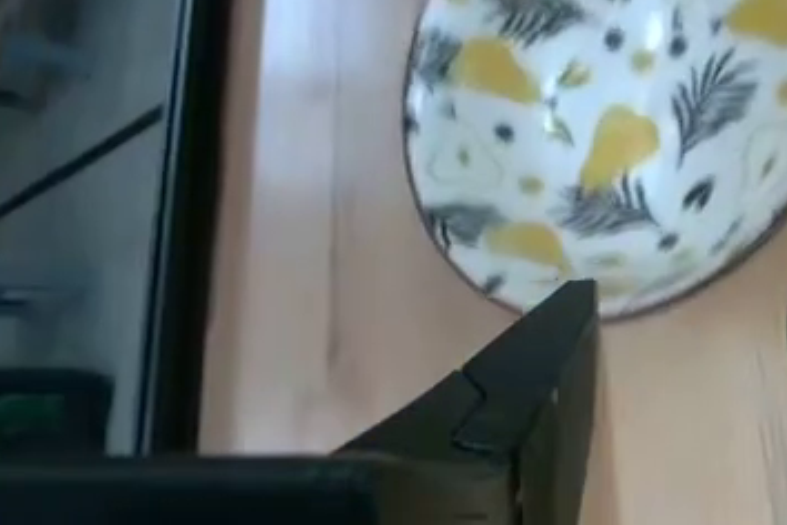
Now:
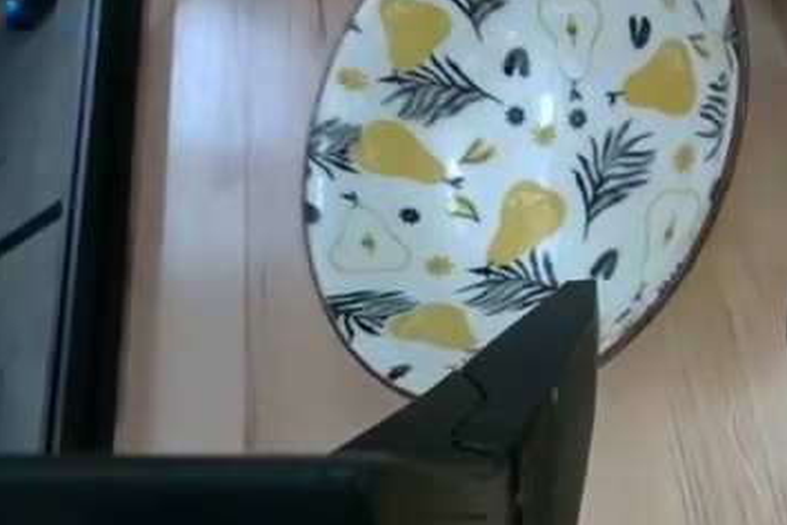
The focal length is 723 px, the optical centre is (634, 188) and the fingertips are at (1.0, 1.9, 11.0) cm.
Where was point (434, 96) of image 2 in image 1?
[535, 16]
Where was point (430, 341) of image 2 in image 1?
[524, 257]
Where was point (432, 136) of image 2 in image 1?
[530, 56]
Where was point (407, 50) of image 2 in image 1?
out of view
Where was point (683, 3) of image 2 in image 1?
out of view
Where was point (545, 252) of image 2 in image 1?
[638, 179]
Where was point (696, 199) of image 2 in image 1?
out of view
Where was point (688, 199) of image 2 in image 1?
out of view
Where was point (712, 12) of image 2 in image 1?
out of view
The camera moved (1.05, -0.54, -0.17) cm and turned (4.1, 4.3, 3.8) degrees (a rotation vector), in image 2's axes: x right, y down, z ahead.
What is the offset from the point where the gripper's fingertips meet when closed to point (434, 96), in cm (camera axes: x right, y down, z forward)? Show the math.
Same point in image 1: (535, 16)
Lens distortion: small
Corrected for the turn = (535, 16) rotated by (-4.1, -4.3, -3.8) degrees = (471, 77)
Disparity in x = 471 - 434 = 37 px
Pixels from centre = 471 - 634 = -163 px
Depth = (focal length * move right - pixels from centre * move ahead) / disparity = (723 * 1.05 - (-163) * (-0.17)) / 37 = (759.15 - 27.71) / 37 = 731.44 / 37 = 19.8 cm
Right of the camera = (x - centre x) * depth / focal length = (434 - 634) * 19.8 / 723 = -5.5 cm
Down from the camera = (y - centre y) * depth / focal length = (96 - 188) * 19.8 / 723 = -2.5 cm
From the fingertips = (right, down, depth) - fingertips = (-5.5, -2.5, 19.8) - (1.0, 1.9, 11.0) = (-6.5, -4.4, 8.8) cm
Would the fingertips close on that exact spot? no
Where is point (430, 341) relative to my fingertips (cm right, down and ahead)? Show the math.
Same point in image 1: (524, 257)
Lens distortion: small
Corrected for the turn = (524, 257) rotated by (-4.1, -4.3, -3.8) degrees = (473, 320)
Disparity in x = 473 - 430 = 43 px
Pixels from centre = 473 - 634 = -161 px
Depth = (focal length * move right - pixels from centre * move ahead) / disparity = (723 * 1.05 - (-161) * (-0.17)) / 43 = (759.15 - 27.37) / 43 = 731.78 / 43 = 17.0 cm
Right of the camera = (x - centre x) * depth / focal length = (430 - 634) * 17.0 / 723 = -4.8 cm
Down from the camera = (y - centre y) * depth / focal length = (341 - 188) * 17.0 / 723 = 3.6 cm
From the fingertips = (right, down, depth) - fingertips = (-4.8, 3.6, 17.0) - (1.0, 1.9, 11.0) = (-5.8, 1.7, 6.0) cm
Would the fingertips close on that exact spot? no
